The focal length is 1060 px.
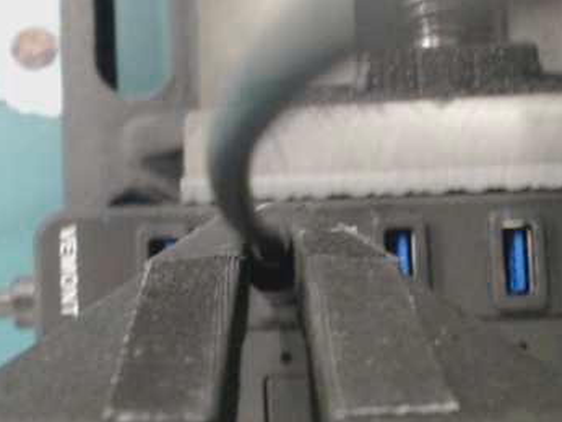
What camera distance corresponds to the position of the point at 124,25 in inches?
9.95

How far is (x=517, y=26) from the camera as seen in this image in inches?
8.68

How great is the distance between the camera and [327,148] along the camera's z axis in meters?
0.19

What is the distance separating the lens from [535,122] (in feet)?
0.63

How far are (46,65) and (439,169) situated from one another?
0.11 m

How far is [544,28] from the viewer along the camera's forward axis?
0.723 feet

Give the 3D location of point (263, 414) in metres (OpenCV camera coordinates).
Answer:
(-0.003, 0.036, 0.183)

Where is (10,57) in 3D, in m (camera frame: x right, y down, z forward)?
(-0.064, -0.036, 0.250)

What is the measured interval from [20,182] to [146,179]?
35mm

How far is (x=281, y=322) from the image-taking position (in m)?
0.18

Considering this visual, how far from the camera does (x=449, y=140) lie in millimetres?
191

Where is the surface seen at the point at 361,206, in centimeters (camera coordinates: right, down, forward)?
(1.4, -0.1, 18.8)

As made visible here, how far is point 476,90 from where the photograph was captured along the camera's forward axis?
0.644ft

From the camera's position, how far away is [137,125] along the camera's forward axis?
235 millimetres

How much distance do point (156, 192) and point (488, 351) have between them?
13.5cm
